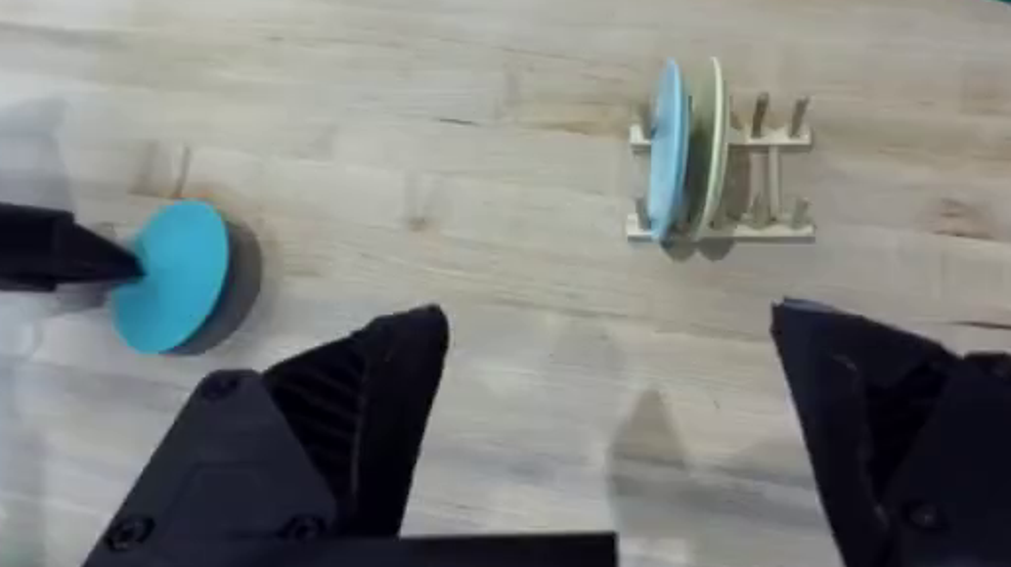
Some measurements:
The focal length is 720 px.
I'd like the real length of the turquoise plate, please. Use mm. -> 115
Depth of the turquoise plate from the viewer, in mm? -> 526
